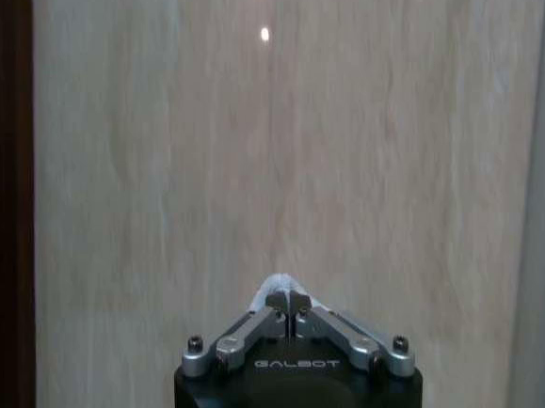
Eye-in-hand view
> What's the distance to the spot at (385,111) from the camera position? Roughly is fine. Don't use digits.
Three hundred three millimetres
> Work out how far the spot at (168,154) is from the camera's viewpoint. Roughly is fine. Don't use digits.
Three hundred six millimetres
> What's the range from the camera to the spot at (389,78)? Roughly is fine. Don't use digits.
Three hundred one millimetres
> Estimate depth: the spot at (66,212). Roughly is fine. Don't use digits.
Three hundred ten millimetres
